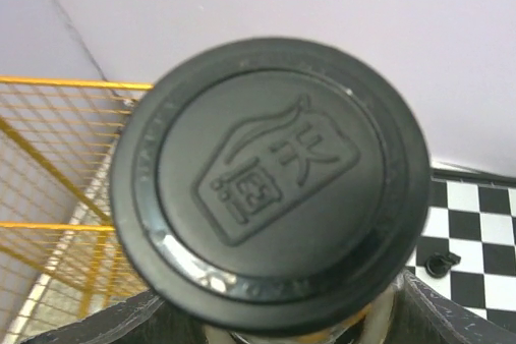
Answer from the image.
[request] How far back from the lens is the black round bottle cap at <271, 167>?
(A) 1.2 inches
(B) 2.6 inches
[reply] (B)
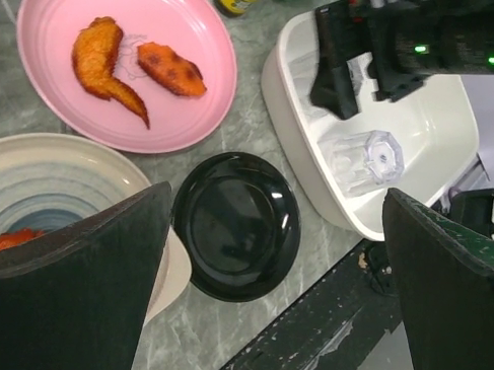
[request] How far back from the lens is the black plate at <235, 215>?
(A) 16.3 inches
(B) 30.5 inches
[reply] (A)
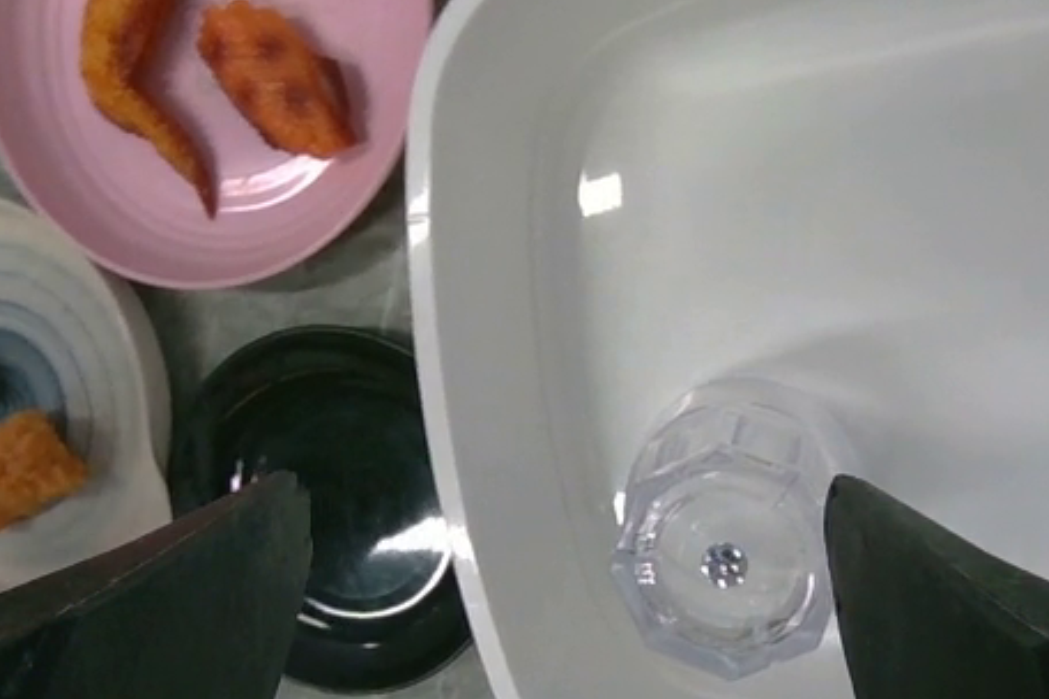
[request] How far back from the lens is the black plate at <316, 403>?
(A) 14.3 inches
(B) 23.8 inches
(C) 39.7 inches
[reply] (A)
